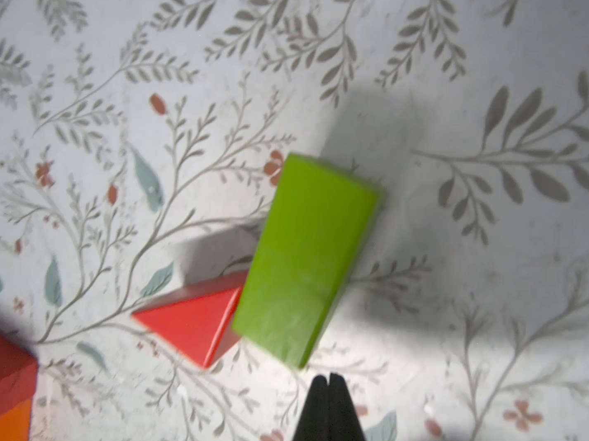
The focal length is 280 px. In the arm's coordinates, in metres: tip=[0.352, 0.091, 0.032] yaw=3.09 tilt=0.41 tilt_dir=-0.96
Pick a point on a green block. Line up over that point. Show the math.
Green block: pixel (325, 205)
Where the gripper would land: (348, 351)
Offset right in the image: about -0.001 m
Offset up in the image: about 0.060 m
Image right, in the arm's axes = (cos(yaw), sin(yaw)) = (cos(3.09), sin(3.09)) = (-0.999, 0.052)
Image up, in the arm's axes = (-sin(yaw), cos(yaw)) = (-0.052, -0.999)
Move = offset right * image right + offset up * image up = -0.001 * (-0.999, 0.052) + 0.060 * (-0.052, -0.999) = (-0.002, -0.060) m
New position = tip + move = (0.352, 0.091) + (-0.002, -0.060) = (0.350, 0.031) m
Distance to move = sqrt((-0.002)^2 + (-0.060)^2) = 0.060 m
Lined up to begin with (within 0.02 m)? 0.060 >= 0.02, so no
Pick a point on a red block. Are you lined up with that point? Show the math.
Red block: pixel (191, 317)
Where the gripper would land: (348, 351)
Offset right in the image: about -0.054 m
Offset up in the image: about 0.020 m
Image right, in the arm's axes = (cos(yaw), sin(yaw)) = (cos(3.09), sin(3.09)) = (-0.999, 0.052)
Image up, in the arm's axes = (-sin(yaw), cos(yaw)) = (-0.052, -0.999)
Move = offset right * image right + offset up * image up = -0.054 * (-0.999, 0.052) + 0.020 * (-0.052, -0.999) = (0.053, -0.023) m
New position = tip + move = (0.352, 0.091) + (0.053, -0.023) = (0.405, 0.068) m
Distance to move = sqrt(0.053^2 + (-0.023)^2) = 0.058 m
Lined up (within 0.02 m)? 0.058 >= 0.02, so no
